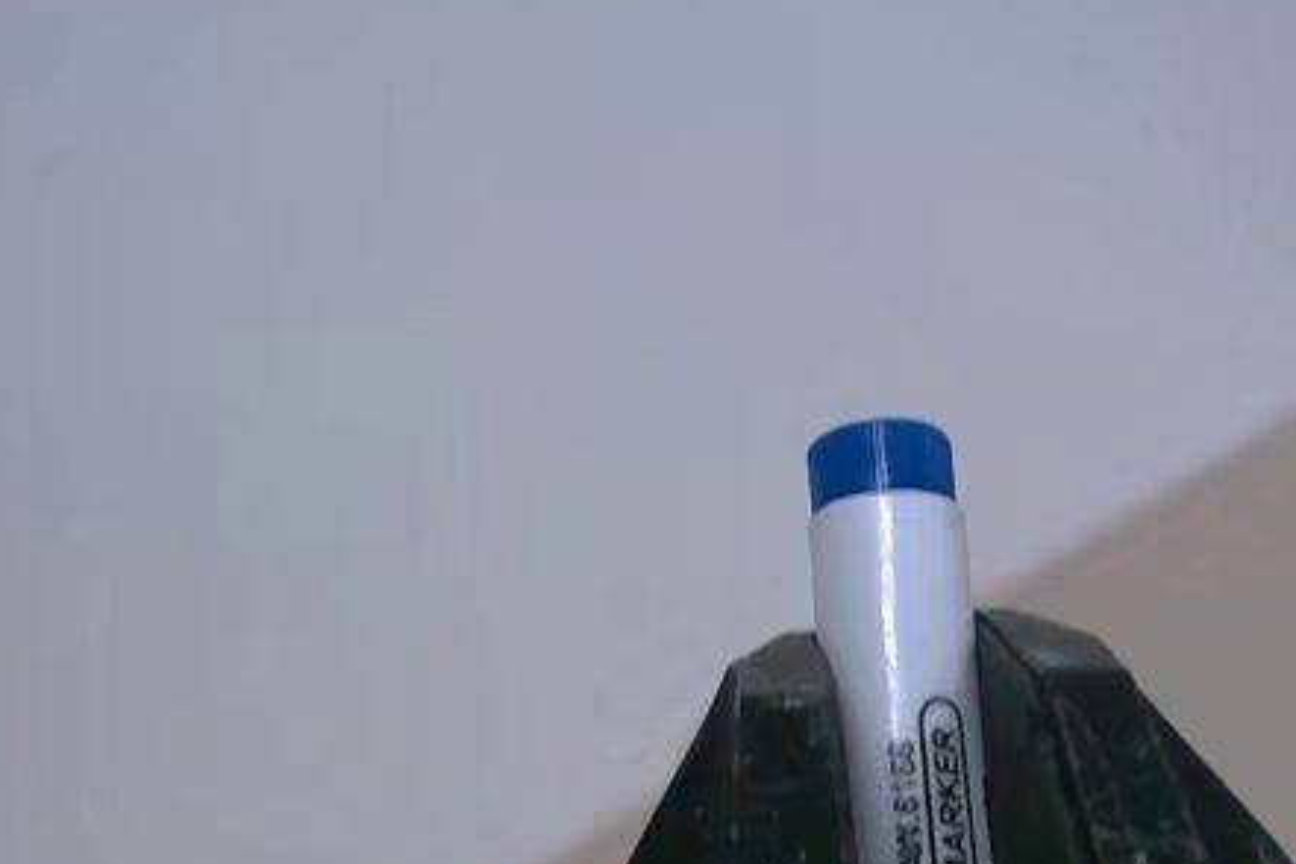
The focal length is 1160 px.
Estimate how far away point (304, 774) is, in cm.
50.5
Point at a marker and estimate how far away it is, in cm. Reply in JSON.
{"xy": [894, 630], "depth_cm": 9.3}
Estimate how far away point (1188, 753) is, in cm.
7.5
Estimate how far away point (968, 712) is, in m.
0.091
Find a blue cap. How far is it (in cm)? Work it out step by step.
Location: (871, 456)
Endpoints: (808, 468), (951, 455)
Size in pixels = √((951 − 808)² + (468 − 455)²) = 144 px
Actual size ≈ 1.3 cm
Distance from the camera = focal length × actual size ÷ size in pixels = 1160 × 1.3 ÷ 144 = 10.5 cm
